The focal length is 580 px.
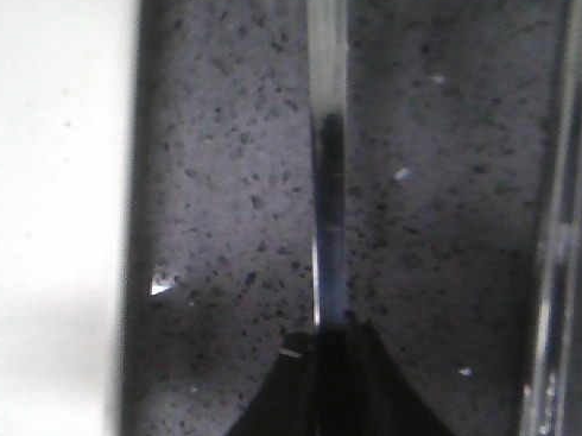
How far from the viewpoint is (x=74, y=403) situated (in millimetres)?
146

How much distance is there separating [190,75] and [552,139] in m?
0.09

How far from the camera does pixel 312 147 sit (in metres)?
0.13

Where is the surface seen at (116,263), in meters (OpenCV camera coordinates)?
(-0.041, 0.011, 0.141)

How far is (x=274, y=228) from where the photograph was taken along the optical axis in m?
0.14

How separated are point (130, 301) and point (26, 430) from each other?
1.56 inches

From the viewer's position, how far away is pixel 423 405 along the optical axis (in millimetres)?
83

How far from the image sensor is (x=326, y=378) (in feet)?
0.32

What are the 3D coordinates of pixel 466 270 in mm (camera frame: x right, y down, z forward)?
(44, 13, 146)

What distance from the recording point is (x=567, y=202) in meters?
0.14

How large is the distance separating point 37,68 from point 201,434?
0.10 metres

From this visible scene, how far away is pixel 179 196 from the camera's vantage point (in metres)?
0.14

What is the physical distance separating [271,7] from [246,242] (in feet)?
0.18

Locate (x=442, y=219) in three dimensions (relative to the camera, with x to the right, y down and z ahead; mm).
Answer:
(38, 0, 145)

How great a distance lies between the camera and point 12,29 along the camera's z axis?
0.14 m

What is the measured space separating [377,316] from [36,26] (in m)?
0.10

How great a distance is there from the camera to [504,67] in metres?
0.14
